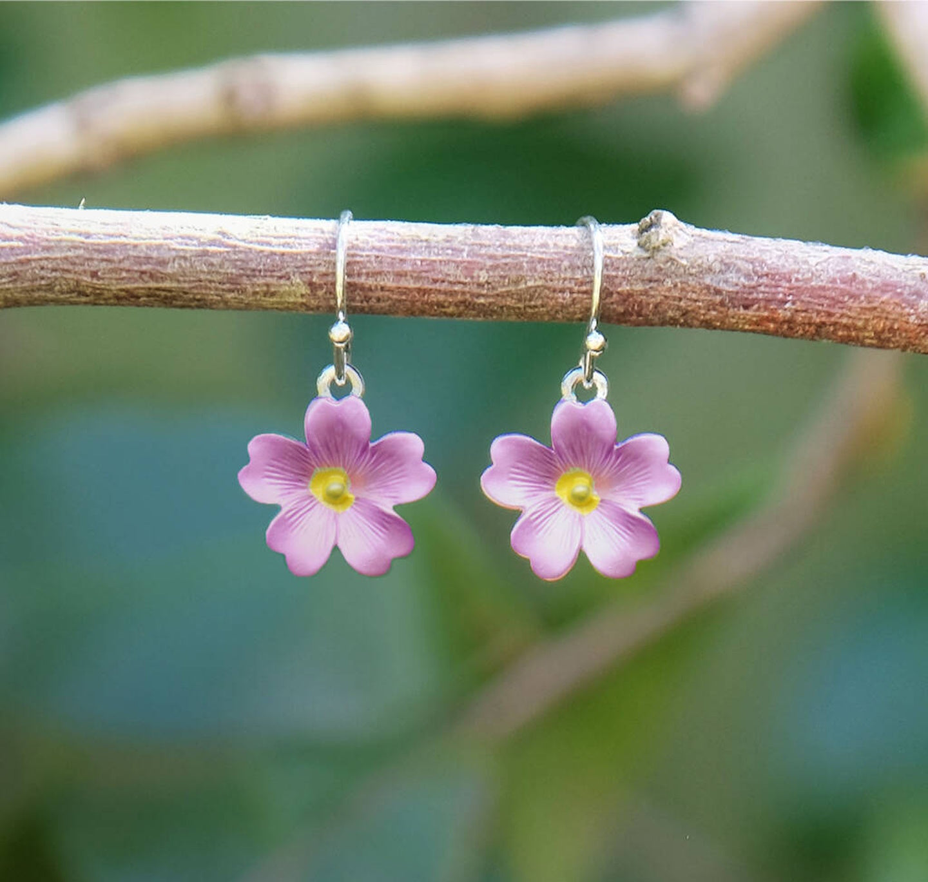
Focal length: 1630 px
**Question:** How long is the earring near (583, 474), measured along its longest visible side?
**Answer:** ~2.7 centimetres

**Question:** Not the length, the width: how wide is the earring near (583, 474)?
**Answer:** ~1.4 centimetres

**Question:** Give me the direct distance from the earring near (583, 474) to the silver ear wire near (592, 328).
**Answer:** ~1.1 centimetres

